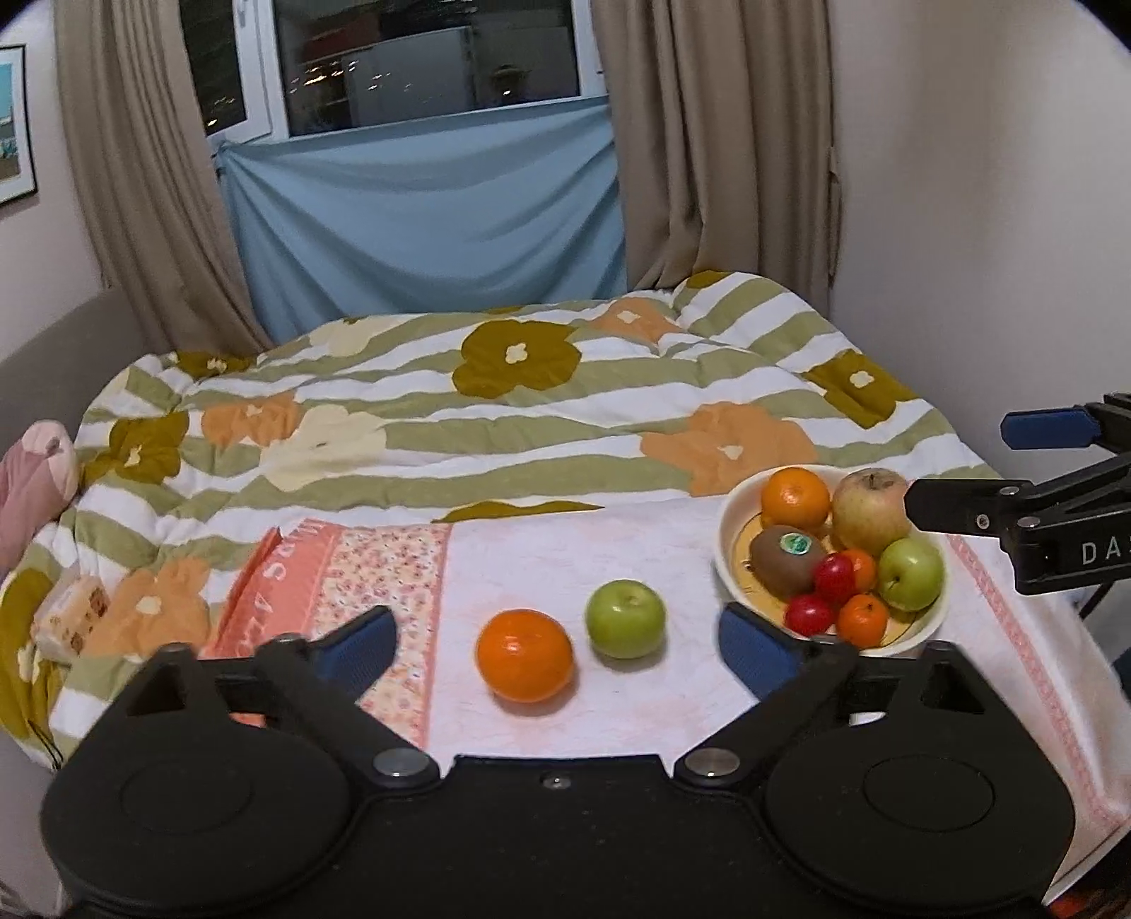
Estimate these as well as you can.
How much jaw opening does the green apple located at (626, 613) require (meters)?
0.051 meters.
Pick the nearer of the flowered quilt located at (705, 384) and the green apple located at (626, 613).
The green apple.
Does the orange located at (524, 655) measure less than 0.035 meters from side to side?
No.
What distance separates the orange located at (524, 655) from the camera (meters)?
0.302 meters.
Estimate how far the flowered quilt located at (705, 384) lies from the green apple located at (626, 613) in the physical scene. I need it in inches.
27.1 inches.
